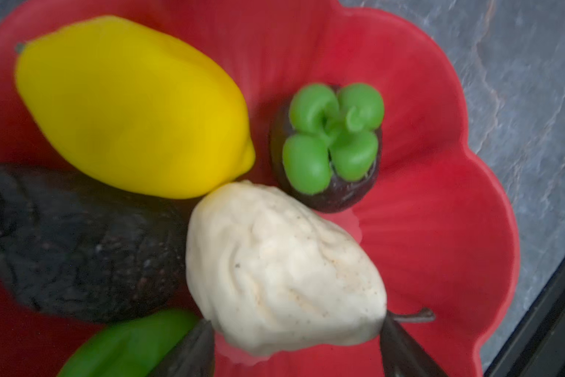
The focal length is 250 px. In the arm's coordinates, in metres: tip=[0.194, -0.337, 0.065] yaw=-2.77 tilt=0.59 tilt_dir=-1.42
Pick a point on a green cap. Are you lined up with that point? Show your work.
Green cap: pixel (332, 132)
Going straight down, the gripper lands at: (298, 328)
Error right in the image ≈ 0.014 m
Error up in the image ≈ 0.072 m
Image right, in the arm's axes = (cos(yaw), sin(yaw)) = (cos(-2.77), sin(-2.77)) = (-0.932, -0.363)
Image up, in the arm's axes = (-sin(yaw), cos(yaw)) = (0.363, -0.932)
Move = error right · image right + error up · image up = 0.014 · (-0.932, -0.363) + 0.072 · (0.363, -0.932) = (0.013, -0.072) m
Goal = tip + move = (0.194, -0.337) + (0.013, -0.072) = (0.207, -0.409) m
Distance to move = √(0.013² + (-0.072)²) = 0.073 m
Lined up (within 0.02 m)? 0.073 ≥ 0.02, so no
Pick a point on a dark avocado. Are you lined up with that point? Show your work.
Dark avocado: pixel (68, 239)
Going straight down, the gripper lands at: (298, 328)
Error right in the image ≈ -0.083 m
Error up in the image ≈ 0.033 m
Image right, in the arm's axes = (cos(yaw), sin(yaw)) = (cos(-2.77), sin(-2.77)) = (-0.932, -0.363)
Image up, in the arm's axes = (-sin(yaw), cos(yaw)) = (0.363, -0.932)
Move = error right · image right + error up · image up = -0.083 · (-0.932, -0.363) + 0.033 · (0.363, -0.932) = (0.089, -0.001) m
Goal = tip + move = (0.194, -0.337) + (0.089, -0.001) = (0.283, -0.338) m
Distance to move = √(0.089² + (-0.001)²) = 0.089 m
Lined up (within 0.02 m)? 0.089 ≥ 0.02, so no
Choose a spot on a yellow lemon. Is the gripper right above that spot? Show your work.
Yellow lemon: pixel (129, 104)
Going straight down, the gripper lands at: (298, 328)
Error right in the image ≈ -0.060 m
Error up in the image ≈ 0.076 m
Image right, in the arm's axes = (cos(yaw), sin(yaw)) = (cos(-2.77), sin(-2.77)) = (-0.932, -0.363)
Image up, in the arm's axes = (-sin(yaw), cos(yaw)) = (0.363, -0.932)
Move = error right · image right + error up · image up = -0.060 · (-0.932, -0.363) + 0.076 · (0.363, -0.932) = (0.084, -0.049) m
Goal = tip + move = (0.194, -0.337) + (0.084, -0.049) = (0.278, -0.386) m
Distance to move = √(0.084² + (-0.049)²) = 0.097 m
Lined up (within 0.02 m)? 0.097 ≥ 0.02, so no
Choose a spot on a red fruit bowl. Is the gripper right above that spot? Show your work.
Red fruit bowl: pixel (445, 232)
Going straight down, the gripper lands at: (298, 328)
Error right in the image ≈ 0.085 m
Error up in the image ≈ 0.031 m
Image right, in the arm's axes = (cos(yaw), sin(yaw)) = (cos(-2.77), sin(-2.77)) = (-0.932, -0.363)
Image up, in the arm's axes = (-sin(yaw), cos(yaw)) = (0.363, -0.932)
Move = error right · image right + error up · image up = 0.085 · (-0.932, -0.363) + 0.031 · (0.363, -0.932) = (-0.068, -0.060) m
Goal = tip + move = (0.194, -0.337) + (-0.068, -0.060) = (0.126, -0.397) m
Distance to move = √((-0.068)² + (-0.060)²) = 0.091 m
Lined up (within 0.02 m)? 0.091 ≥ 0.02, so no
